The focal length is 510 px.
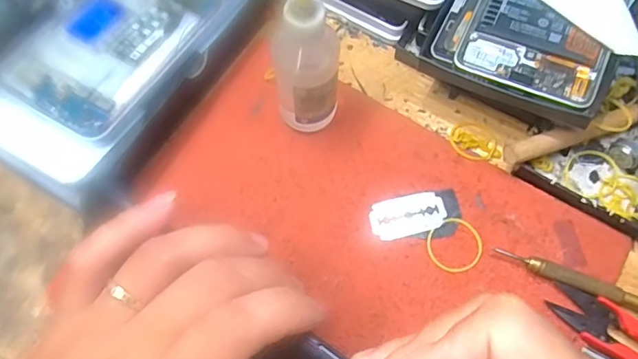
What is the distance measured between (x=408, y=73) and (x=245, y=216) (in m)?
0.14

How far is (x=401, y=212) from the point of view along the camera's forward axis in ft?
0.94

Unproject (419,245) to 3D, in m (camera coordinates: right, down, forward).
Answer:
(0.055, 0.036, 0.281)

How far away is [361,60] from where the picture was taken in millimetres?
332

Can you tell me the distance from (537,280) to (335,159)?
12.7 centimetres

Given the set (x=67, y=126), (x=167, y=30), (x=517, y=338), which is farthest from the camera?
(x=167, y=30)

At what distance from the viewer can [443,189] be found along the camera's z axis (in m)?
0.29

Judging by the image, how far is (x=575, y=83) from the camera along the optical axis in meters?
0.27

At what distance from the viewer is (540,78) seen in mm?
268

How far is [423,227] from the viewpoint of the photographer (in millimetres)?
284

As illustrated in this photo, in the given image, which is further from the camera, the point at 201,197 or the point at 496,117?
the point at 496,117

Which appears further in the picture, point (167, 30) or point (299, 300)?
point (167, 30)

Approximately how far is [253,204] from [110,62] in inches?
4.31

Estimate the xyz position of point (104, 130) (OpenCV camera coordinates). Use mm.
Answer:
(-110, -25, 264)

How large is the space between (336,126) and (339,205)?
0.05 meters

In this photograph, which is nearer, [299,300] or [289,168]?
[299,300]

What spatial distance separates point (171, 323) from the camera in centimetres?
17.3

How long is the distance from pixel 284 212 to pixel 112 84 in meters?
0.12

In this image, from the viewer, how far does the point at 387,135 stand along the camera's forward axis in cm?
30.6

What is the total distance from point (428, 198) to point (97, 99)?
187 mm

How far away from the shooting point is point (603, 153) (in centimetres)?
30.0

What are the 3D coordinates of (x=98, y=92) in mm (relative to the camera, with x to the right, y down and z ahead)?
(-117, -46, 272)

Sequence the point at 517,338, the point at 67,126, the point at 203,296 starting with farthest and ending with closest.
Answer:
1. the point at 67,126
2. the point at 203,296
3. the point at 517,338
